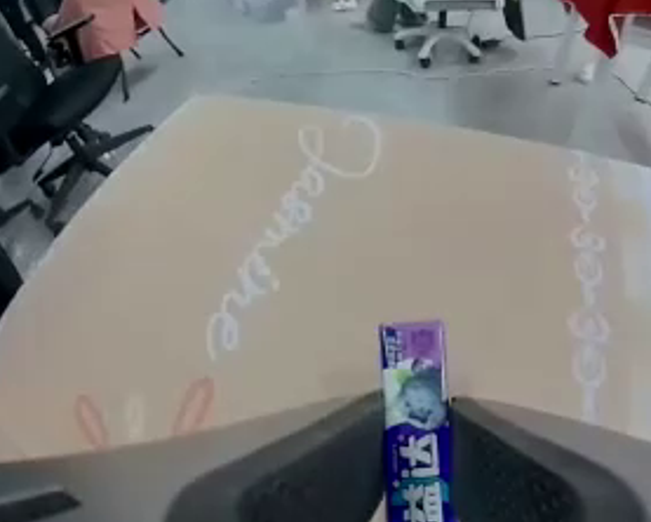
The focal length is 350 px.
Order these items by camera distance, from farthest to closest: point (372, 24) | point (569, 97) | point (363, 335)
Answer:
point (372, 24), point (569, 97), point (363, 335)

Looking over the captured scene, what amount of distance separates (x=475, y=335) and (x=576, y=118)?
68.94 inches

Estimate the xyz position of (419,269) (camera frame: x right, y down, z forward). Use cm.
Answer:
(4.3, 0.4, 16.2)

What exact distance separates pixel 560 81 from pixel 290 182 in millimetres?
2017

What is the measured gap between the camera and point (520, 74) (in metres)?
1.582

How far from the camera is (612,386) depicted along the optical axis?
0.110 metres

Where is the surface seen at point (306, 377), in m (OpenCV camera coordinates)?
(-0.009, 0.047, 0.146)

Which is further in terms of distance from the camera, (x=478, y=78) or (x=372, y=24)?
(x=372, y=24)

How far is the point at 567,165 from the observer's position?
17.9 centimetres

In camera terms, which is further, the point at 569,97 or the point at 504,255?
the point at 569,97

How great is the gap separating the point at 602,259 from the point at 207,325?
0.194 meters

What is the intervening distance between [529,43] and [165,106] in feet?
7.472

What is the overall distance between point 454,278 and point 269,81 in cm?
204.0

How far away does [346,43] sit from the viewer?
203.6 centimetres

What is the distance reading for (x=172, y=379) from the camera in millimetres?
158

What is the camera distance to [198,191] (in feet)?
0.738

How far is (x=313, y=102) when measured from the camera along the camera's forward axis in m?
1.684

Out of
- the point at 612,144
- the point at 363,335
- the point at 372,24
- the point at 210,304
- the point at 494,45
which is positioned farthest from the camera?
the point at 372,24

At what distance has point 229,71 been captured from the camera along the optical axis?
2.055m

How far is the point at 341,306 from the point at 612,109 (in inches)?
77.88

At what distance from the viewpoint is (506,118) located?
1381 millimetres

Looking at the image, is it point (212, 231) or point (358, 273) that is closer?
point (358, 273)

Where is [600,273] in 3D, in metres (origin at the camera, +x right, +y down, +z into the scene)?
(0.130, 0.009, 0.137)
